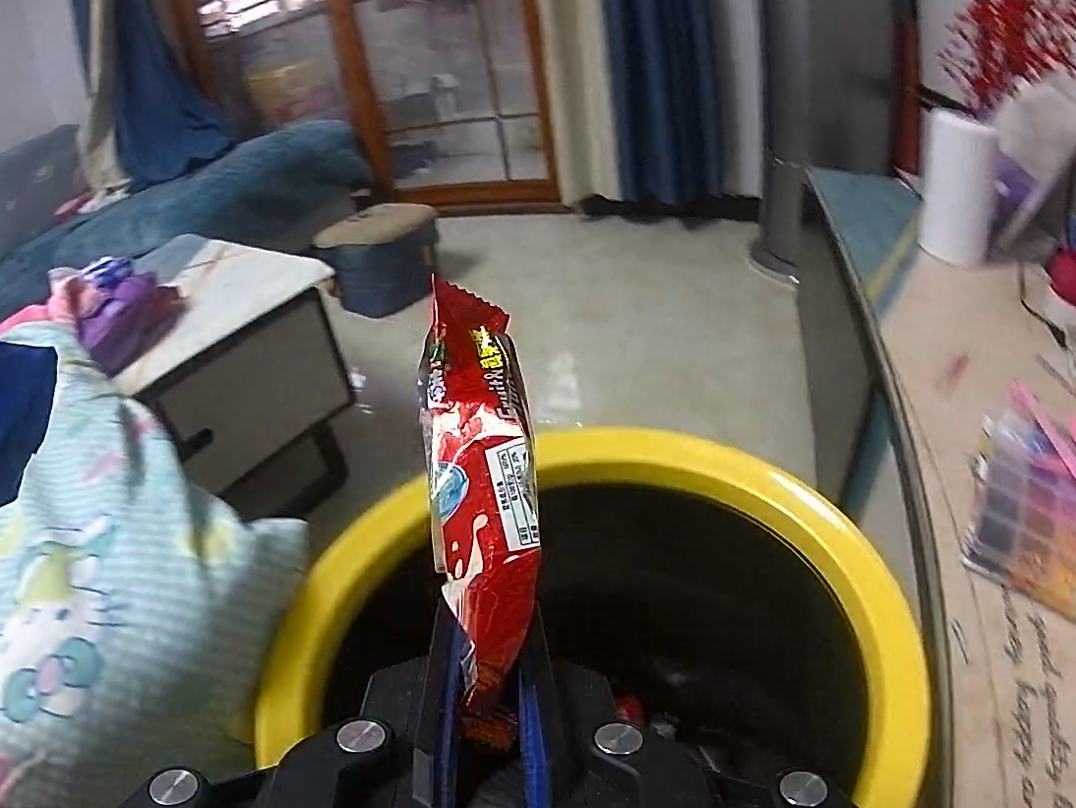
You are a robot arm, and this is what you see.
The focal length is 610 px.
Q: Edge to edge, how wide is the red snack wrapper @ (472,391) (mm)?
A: 22 millimetres
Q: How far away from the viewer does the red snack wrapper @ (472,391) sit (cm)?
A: 13.6 centimetres
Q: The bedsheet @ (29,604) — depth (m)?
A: 0.203 metres
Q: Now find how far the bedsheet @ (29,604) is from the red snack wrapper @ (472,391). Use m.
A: 0.222 metres
